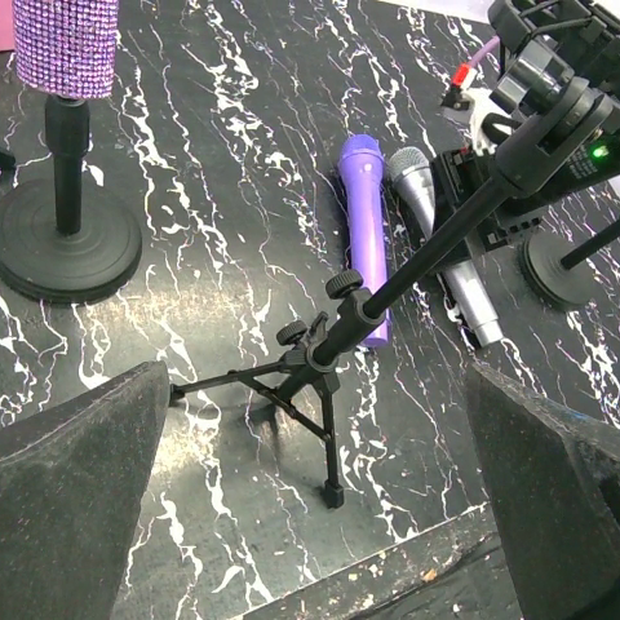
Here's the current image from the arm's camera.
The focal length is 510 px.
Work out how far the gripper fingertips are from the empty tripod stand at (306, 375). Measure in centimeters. 18.5 cm
